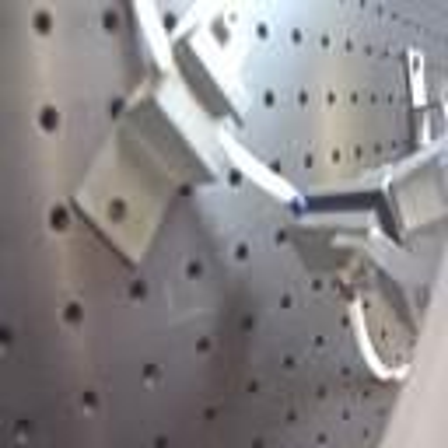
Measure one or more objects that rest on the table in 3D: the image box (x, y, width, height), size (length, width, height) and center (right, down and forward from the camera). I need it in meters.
- metal angle bracket: [175, 21, 77, 101], [0.035, 0.027, 0.030], [-0.003, -0.042, 0.136] m
- metal angle bracket: [74, 70, 150, 196], [0.047, 0.031, 0.029], [-0.023, -0.015, 0.122] m

